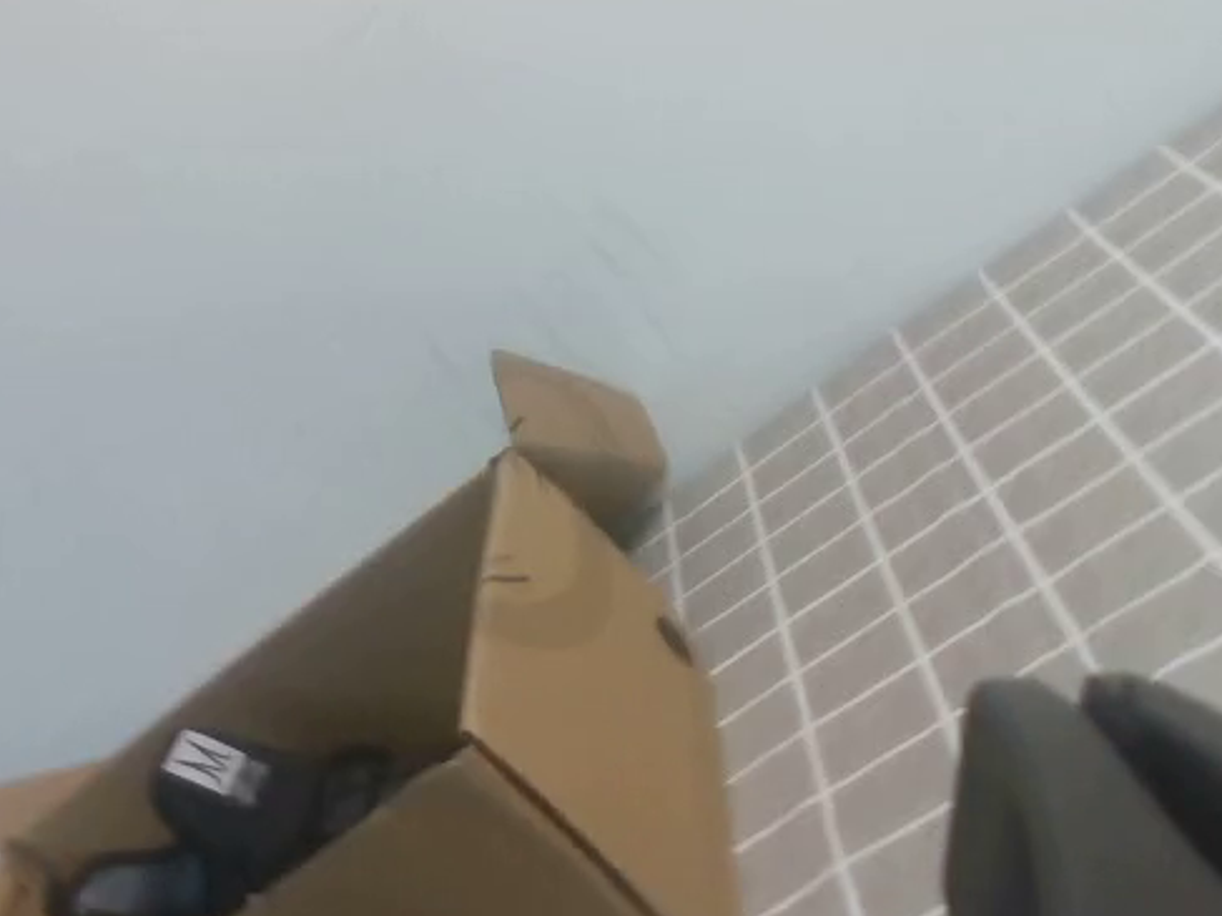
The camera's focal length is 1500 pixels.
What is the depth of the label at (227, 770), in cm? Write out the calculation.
Real size ≈ 3.9 cm
Edge pixels: (172, 747), (260, 785)
Apparent size = √((260 − 172)² + (785 − 747)²) = 96 px
Distance from the camera = focal length × real size ÷ apparent size = 1500 × 3.9 ÷ 96 = 60.9 cm
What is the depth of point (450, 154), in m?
0.726
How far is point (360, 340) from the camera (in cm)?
77.0
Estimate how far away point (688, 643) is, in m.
0.608
